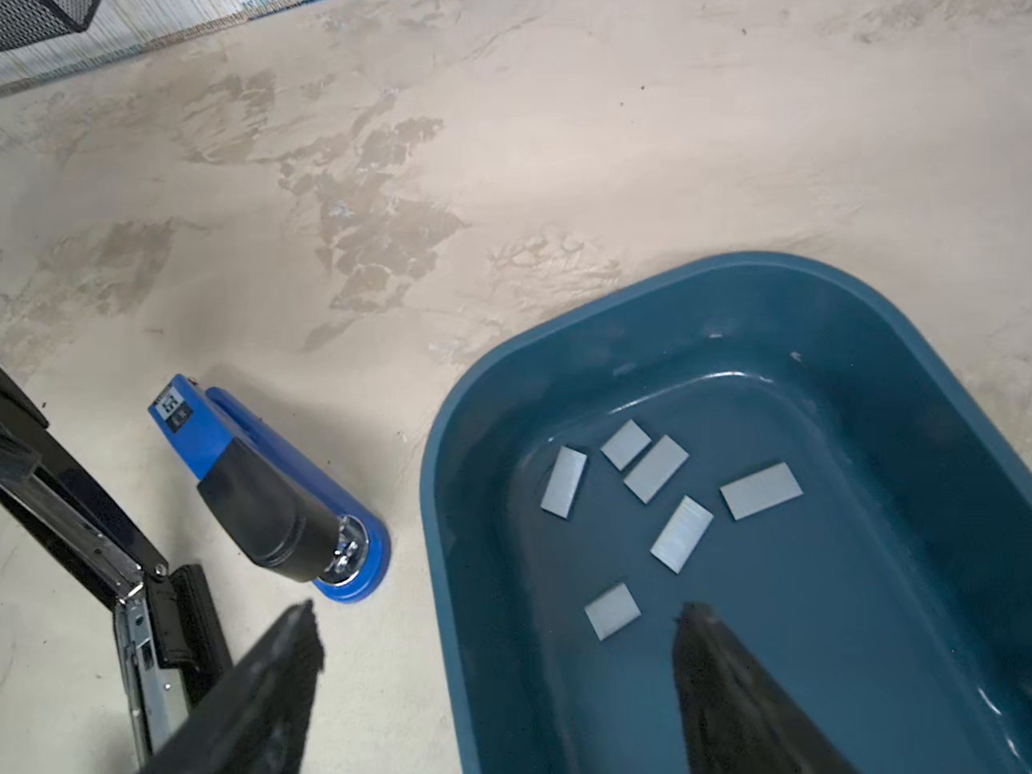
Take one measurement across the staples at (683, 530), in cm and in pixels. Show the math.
True size: about 2.5 cm
Opposite edges: (663, 563), (700, 505)
Apparent size = sqrt((700 - 663)^2 + (563 - 505)^2) = 69 px
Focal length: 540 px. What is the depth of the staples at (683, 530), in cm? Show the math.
Depth = focal length * true size / apparent size = 540 * 2.5 / 69 = 19.6 cm
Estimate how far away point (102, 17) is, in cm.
56.0
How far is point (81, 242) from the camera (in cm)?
43.0
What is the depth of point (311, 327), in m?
0.321
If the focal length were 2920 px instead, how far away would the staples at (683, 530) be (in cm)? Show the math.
Depth = focal length * true size / apparent size = 2920 * 2.5 / 69 = 105.8 cm
